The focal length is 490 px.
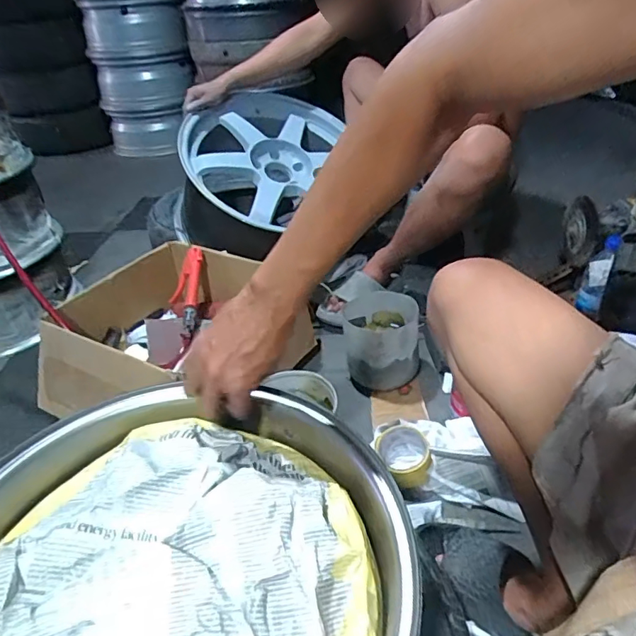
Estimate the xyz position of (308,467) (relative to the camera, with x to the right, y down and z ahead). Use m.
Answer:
(-0.010, 0.155, 0.513)

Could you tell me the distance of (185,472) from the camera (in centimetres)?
44.9

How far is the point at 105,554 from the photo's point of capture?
407 millimetres

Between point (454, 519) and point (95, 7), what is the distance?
2.65 m

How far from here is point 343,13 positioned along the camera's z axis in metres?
1.20

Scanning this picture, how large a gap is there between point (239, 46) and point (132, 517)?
6.636 feet

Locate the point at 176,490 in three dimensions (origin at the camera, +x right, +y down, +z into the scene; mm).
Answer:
(-126, 154, 441)

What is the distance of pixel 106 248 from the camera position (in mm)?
1611

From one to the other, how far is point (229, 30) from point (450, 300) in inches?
74.83

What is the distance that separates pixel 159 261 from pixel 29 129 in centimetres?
172.2

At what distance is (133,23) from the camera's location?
2229 mm

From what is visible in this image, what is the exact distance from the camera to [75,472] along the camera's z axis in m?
0.52

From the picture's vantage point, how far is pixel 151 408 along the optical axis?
0.56m

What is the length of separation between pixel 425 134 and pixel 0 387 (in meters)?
1.01

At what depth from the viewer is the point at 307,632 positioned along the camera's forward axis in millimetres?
361

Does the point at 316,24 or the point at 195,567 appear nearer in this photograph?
the point at 195,567

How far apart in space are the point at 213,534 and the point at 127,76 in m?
2.59

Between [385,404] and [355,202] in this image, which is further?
[385,404]

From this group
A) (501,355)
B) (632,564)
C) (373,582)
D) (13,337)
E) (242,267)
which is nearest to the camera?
(632,564)

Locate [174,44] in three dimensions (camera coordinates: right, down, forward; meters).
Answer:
(-0.649, -1.236, 2.241)

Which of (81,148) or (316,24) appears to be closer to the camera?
(316,24)

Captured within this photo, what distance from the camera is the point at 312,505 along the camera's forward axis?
1.397 ft

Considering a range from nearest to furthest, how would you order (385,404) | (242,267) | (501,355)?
(501,355) < (385,404) < (242,267)
